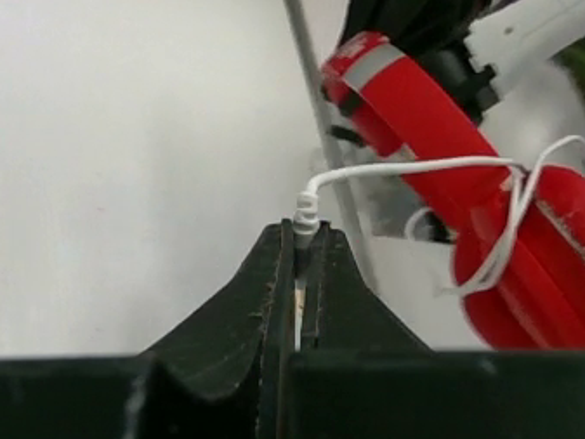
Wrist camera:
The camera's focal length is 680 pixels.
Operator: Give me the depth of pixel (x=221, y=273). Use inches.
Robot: about 21.2 inches
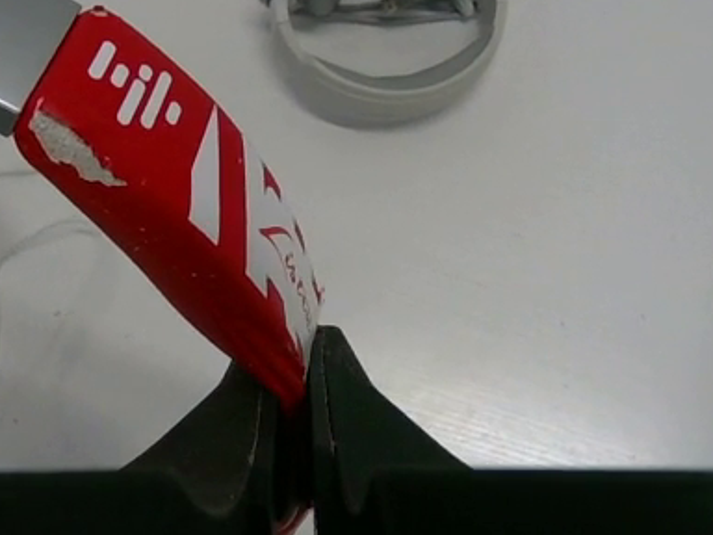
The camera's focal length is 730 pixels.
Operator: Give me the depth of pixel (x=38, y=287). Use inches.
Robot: about 21.6 inches
